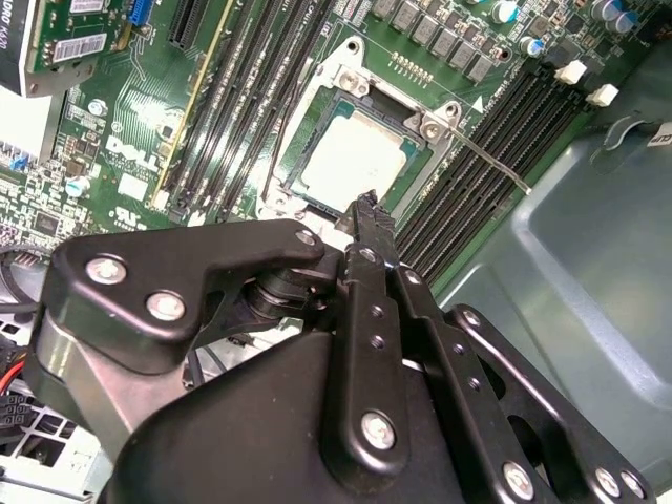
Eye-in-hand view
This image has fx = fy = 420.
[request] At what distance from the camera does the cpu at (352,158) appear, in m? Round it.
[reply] 0.20 metres.
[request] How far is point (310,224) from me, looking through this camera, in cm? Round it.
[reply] 22 centimetres.
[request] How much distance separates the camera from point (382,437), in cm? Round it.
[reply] 6 centimetres.
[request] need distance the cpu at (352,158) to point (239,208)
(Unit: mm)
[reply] 68 millimetres.
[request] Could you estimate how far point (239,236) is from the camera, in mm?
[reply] 99 millimetres.
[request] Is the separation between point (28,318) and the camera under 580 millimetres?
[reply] Yes.
